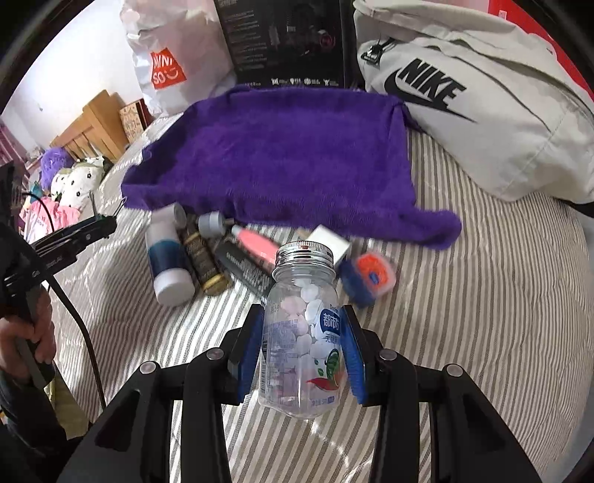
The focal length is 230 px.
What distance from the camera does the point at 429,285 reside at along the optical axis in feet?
0.522

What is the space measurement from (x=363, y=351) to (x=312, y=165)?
195 mm

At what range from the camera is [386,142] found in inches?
8.76

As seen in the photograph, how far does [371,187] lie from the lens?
203 millimetres

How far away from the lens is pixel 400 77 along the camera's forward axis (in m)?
0.202

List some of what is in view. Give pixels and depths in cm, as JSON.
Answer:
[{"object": "grey-and-white striped bedcover", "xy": [483, 297], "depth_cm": 14.6}, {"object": "purple towel", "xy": [282, 152], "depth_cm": 24.0}]

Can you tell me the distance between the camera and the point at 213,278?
0.574 ft

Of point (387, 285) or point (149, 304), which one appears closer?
point (387, 285)

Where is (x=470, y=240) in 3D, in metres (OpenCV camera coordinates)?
(0.156, -0.011, 0.170)

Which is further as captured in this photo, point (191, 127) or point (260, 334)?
point (191, 127)

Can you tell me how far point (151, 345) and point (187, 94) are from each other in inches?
16.61

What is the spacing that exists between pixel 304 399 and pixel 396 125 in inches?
10.07

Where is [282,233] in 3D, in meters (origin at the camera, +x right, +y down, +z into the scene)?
(-0.017, -0.017, 0.197)

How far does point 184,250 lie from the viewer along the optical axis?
0.631 ft

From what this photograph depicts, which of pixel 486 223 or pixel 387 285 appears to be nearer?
pixel 387 285

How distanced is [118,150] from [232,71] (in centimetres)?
65.8

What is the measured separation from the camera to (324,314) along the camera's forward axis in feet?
0.328

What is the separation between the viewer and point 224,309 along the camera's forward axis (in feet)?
0.563
